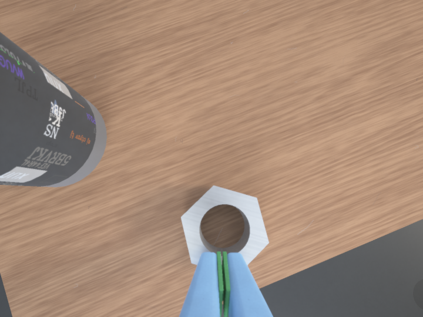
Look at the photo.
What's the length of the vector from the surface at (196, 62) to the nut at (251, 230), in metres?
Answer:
0.103 metres
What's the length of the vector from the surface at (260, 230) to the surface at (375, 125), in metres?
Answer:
0.095 metres
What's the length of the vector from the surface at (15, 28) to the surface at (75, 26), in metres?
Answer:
0.037 metres
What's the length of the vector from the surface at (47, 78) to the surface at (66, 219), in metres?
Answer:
0.081 metres
